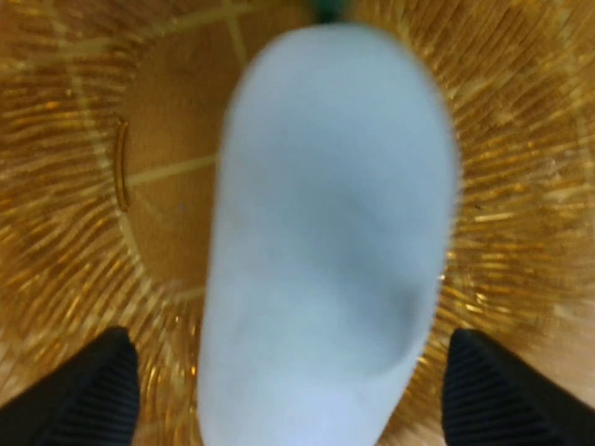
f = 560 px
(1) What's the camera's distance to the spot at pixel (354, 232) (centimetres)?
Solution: 11.2 centimetres
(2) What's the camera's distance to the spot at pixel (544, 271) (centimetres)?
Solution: 17.4 centimetres
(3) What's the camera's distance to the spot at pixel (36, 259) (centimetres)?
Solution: 15.8 centimetres
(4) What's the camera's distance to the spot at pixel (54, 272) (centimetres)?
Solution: 15.9 centimetres
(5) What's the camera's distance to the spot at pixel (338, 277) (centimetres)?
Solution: 11.3 centimetres
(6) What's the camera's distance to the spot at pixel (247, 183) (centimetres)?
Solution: 11.5 centimetres
